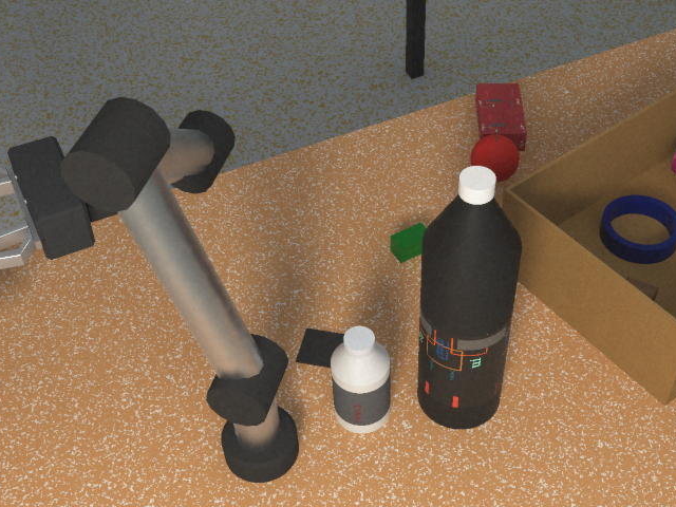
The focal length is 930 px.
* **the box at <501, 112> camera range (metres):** 1.263
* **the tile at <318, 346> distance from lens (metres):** 1.041
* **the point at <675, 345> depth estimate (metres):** 0.911
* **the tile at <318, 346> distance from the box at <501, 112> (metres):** 0.442
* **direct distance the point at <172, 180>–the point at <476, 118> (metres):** 0.532
